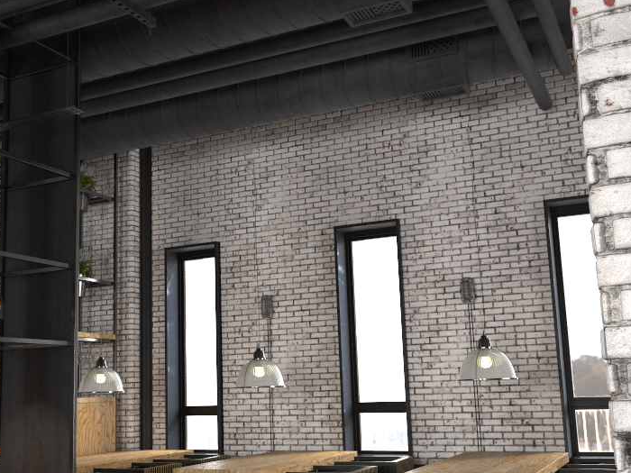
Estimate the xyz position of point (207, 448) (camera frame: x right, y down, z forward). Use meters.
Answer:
(-1.39, 2.73, 10.17)

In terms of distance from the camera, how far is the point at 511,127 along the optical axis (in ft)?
29.4

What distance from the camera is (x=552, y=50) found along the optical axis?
7115mm

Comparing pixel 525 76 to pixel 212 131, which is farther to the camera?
pixel 212 131

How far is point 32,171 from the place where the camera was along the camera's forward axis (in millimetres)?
6833

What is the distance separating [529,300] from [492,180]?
138 centimetres

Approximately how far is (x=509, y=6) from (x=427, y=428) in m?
4.59

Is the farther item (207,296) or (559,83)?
(207,296)

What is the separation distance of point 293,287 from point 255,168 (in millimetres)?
1654

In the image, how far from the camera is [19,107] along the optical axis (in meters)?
7.02

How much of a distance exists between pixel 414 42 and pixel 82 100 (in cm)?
354

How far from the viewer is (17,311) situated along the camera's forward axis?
6656 millimetres

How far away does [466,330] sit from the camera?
8.79 metres

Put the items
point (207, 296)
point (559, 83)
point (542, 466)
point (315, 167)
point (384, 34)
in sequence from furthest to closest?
point (207, 296) → point (315, 167) → point (559, 83) → point (384, 34) → point (542, 466)

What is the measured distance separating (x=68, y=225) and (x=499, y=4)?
3850mm

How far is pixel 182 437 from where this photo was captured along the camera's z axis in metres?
10.3

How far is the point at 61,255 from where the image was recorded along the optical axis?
21.5ft

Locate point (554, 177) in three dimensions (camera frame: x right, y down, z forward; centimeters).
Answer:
(254, -63, 867)

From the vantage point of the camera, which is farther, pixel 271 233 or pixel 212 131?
pixel 271 233

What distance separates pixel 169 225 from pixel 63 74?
395 centimetres

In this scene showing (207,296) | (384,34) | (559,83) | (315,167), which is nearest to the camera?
(384,34)

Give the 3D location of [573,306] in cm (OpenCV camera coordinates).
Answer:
(276, 75, 868)

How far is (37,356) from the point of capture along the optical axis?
21.3ft
